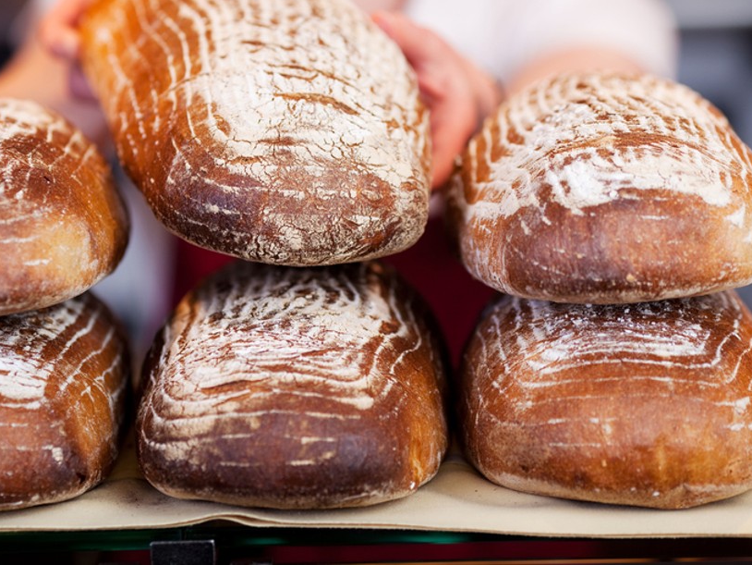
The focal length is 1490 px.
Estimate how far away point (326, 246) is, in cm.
65.2
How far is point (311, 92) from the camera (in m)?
0.681
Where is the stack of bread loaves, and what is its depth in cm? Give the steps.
Position in the image: (617, 297)
Edges: (594, 77), (637, 503)
Size in the image = √((637 − 594)² + (503 − 77)²) = 428 px
Real size ≈ 18.8 cm
Distance from the camera = focal length × real size / size in the image = 1490 × 18.8 / 428 = 65.4 cm
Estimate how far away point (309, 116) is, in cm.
66.9
